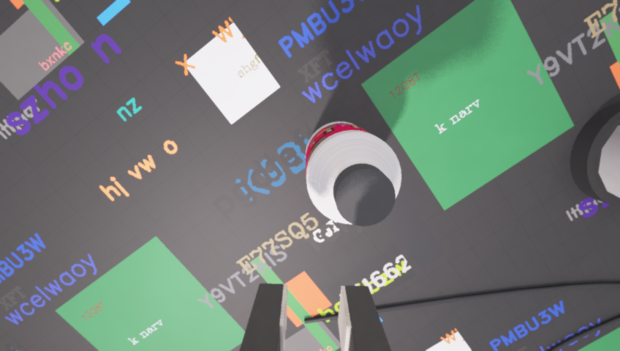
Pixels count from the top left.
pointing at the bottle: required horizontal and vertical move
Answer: Right 1.9 cm; up 4.2 cm
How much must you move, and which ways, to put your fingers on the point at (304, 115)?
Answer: Left 0.5 cm; up 4.8 cm; forward 15.8 cm
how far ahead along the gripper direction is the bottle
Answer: 4.0 cm
